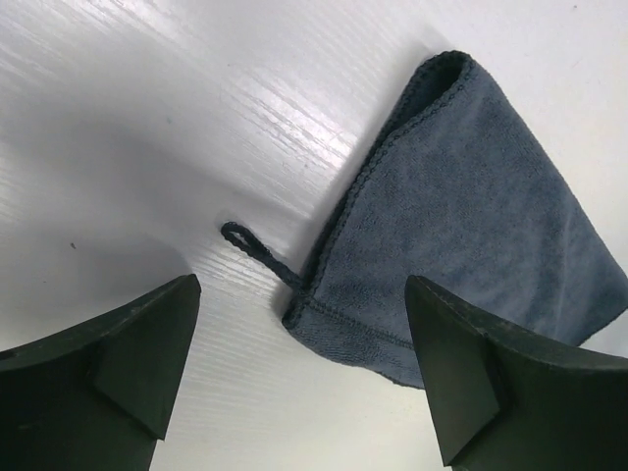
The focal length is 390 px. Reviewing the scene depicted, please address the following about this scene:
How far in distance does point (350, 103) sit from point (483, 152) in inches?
3.11

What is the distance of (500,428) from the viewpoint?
0.246 ft

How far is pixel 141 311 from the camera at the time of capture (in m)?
0.10

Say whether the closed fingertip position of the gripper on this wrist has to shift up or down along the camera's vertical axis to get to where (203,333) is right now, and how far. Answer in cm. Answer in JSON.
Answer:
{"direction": "down", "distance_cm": 2.3}

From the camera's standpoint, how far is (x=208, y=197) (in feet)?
0.47

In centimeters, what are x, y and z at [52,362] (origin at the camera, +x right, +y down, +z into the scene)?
(-4.8, 2.2, 6.9)

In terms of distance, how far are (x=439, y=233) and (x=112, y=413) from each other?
0.17 metres

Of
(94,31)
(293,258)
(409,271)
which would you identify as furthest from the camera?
(409,271)

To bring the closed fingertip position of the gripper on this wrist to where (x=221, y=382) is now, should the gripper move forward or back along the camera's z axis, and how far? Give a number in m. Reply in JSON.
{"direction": "forward", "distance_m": 0.030}

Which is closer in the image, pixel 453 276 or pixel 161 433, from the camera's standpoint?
pixel 161 433

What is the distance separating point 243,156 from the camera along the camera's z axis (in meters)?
0.14

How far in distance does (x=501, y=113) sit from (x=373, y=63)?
7.0cm

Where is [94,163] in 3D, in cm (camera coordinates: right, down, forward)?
(-7.2, -2.5, 12.3)

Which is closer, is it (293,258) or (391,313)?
(293,258)

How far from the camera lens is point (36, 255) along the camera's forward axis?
125 mm

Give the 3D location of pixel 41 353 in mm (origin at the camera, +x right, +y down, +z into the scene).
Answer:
(-54, 22, 75)

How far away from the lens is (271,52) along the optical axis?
0.441 feet

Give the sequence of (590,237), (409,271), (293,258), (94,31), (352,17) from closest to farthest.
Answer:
(94,31) < (352,17) < (293,258) < (409,271) < (590,237)

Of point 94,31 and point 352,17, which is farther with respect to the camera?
point 352,17

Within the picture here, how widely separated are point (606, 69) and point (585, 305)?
0.602 feet

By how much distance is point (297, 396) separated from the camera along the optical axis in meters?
0.21

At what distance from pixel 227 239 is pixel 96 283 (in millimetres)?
49

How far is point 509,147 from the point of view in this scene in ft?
0.64

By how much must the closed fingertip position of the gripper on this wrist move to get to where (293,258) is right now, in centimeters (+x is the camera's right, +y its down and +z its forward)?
(-0.4, -0.8, 2.2)

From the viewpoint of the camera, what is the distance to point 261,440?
0.676ft

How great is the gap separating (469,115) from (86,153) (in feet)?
0.51

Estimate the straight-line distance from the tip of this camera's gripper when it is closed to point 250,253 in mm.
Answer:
27
